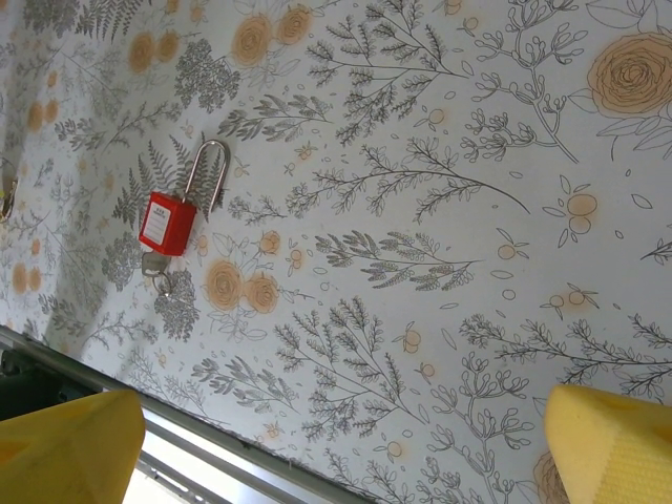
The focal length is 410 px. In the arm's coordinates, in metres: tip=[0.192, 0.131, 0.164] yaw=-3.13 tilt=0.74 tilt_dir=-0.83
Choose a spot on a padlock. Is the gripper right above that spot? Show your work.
Padlock: pixel (169, 215)
Going straight down, the gripper lands at: (487, 335)
Offset right in the picture ~ -0.239 m
Offset up in the picture ~ 0.089 m
Picture right, in the arm's axes = (cos(yaw), sin(yaw)) = (cos(-3.13), sin(-3.13)) = (-1.000, -0.012)
Picture up, in the arm's axes = (-sin(yaw), cos(yaw)) = (0.012, -1.000)
Move = offset right * picture right + offset up * picture up = -0.239 * (-1.000, -0.012) + 0.089 * (0.012, -1.000) = (0.240, -0.086) m
Target = tip + move = (0.192, 0.131) + (0.240, -0.086) = (0.432, 0.045) m
Length of the move = sqrt(0.240**2 + (-0.086)**2) = 0.255 m
Lined up (within 0.02 m)? 0.255 >= 0.02, so no
